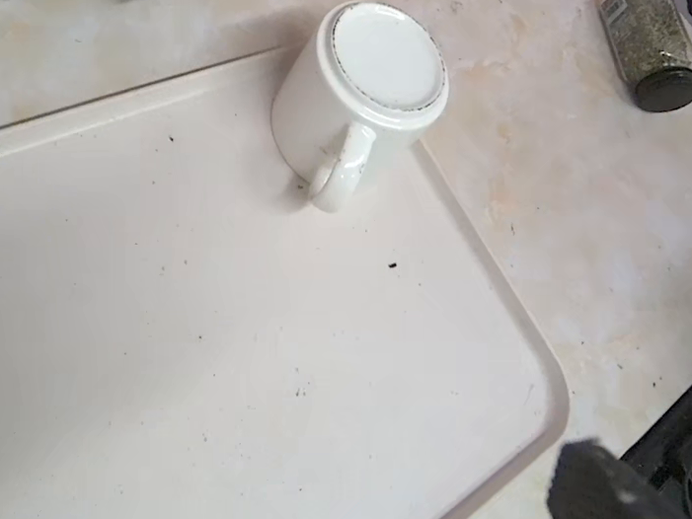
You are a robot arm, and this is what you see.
[INFO] greater camera distance (the point at (656, 268), the point at (103, 143)): The point at (656, 268).
[INFO] greater camera distance (the point at (605, 62), the point at (89, 317)): The point at (605, 62).
[INFO] greater camera distance (the point at (499, 30), the point at (253, 54)): The point at (499, 30).
[INFO] distance from camera to the point at (425, 501): 0.38 m.
